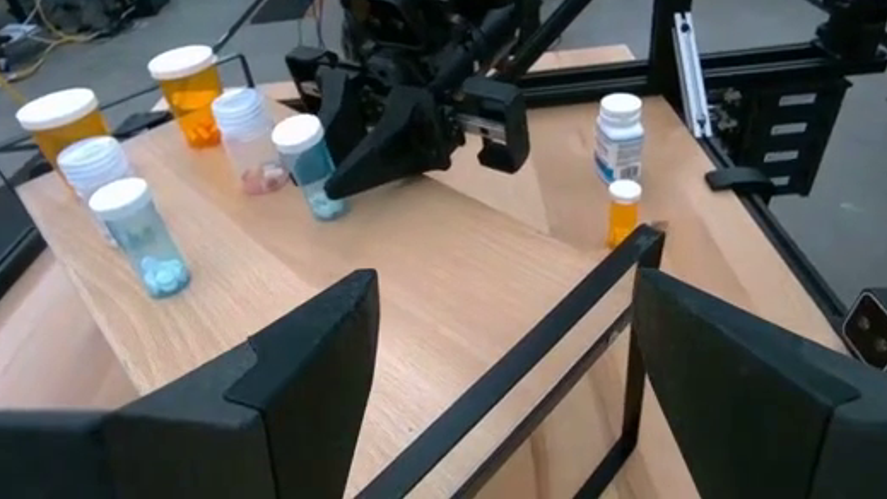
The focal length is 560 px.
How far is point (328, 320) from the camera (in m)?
0.08
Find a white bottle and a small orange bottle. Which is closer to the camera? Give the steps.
White bottle: pixel (617, 149), depth ~ 54.9 cm
Small orange bottle: pixel (626, 190), depth ~ 46.6 cm
Depths: 46.6 < 54.9
Answer: small orange bottle
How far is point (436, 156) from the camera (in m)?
0.35
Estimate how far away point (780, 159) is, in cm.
77.1
